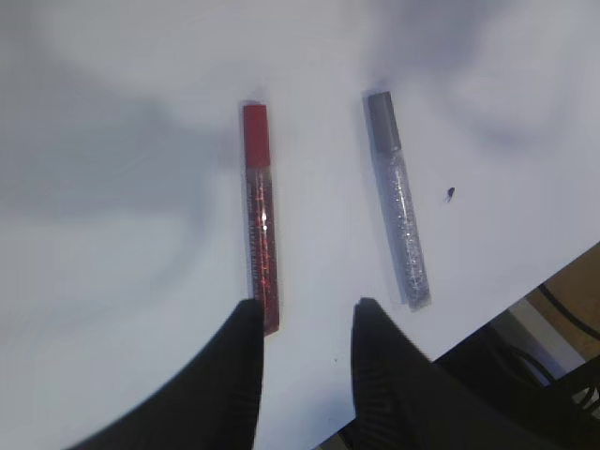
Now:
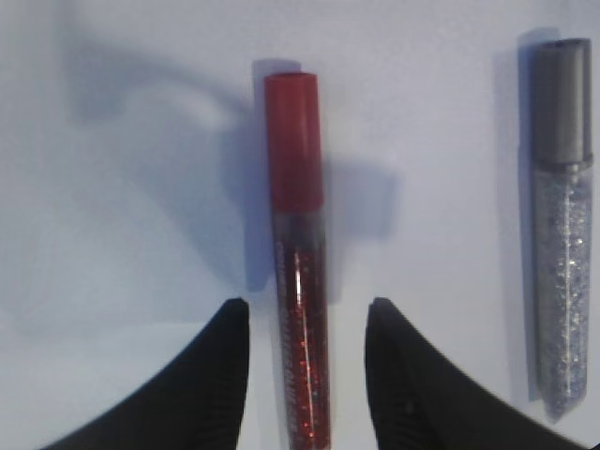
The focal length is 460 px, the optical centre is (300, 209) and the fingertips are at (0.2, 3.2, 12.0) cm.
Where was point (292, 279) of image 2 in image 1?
[255, 204]
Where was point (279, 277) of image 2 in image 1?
[249, 204]
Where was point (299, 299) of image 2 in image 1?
[259, 215]
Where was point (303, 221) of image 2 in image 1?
[260, 171]
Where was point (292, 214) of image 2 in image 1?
[255, 168]
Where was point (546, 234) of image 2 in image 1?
[385, 186]
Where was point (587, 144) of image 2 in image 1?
[396, 139]
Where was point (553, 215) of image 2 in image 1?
[387, 175]
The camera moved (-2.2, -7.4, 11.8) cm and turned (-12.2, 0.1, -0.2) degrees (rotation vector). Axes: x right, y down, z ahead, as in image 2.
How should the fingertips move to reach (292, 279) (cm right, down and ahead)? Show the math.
Match in image 1: (255, 204)
Lens distortion: small
With the camera's turn undone = (255, 204) rotated by (12.2, -0.1, 0.2) degrees = (253, 104)
Disparity in y = 104 - 279 = -175 px
Pixels from centre = 104 - 209 = -105 px
Depth = (focal length * move down - pixels from centre * move ahead) / disparity = (460 * (-7.4) - (-105) * 11.8) / (-175) = (-3404 - (-1239)) / (-175) = -2165 / (-175) = 12.4 cm
Right of the camera = (x - centre x) * depth / focal length = (292 - 300) * 12.4 / 460 = -0.2 cm
Down from the camera = (y - centre y) * depth / focal length = (279 - 209) * 12.4 / 460 = 1.9 cm
From the fingertips = (right, down, depth) - fingertips = (-0.2, 1.9, 12.4) - (0.2, 3.2, 12.0) = (-0.4, -1.3, 0.4) cm
Is that point where the fingertips would close? maybe
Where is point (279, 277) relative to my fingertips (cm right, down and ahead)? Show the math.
Match in image 1: (249, 204)
Lens distortion: small
With the camera's turn undone = (249, 204) rotated by (12.2, -0.1, 0.2) degrees = (247, 104)
Disparity in y = 104 - 277 = -173 px
Pixels from centre = 104 - 209 = -105 px
Depth = (focal length * move down - pixels from centre * move ahead) / disparity = (460 * (-7.4) - (-105) * 11.8) / (-173) = (-3404 - (-1239)) / (-173) = -2165 / (-173) = 12.5 cm
Right of the camera = (x - centre x) * depth / focal length = (279 - 300) * 12.5 / 460 = -0.6 cm
Down from the camera = (y - centre y) * depth / focal length = (277 - 209) * 12.5 / 460 = 1.8 cm
From the fingertips = (right, down, depth) - fingertips = (-0.6, 1.8, 12.5) - (0.2, 3.2, 12.0) = (-0.8, -1.4, 0.5) cm
Is that point where the fingertips would close? maybe
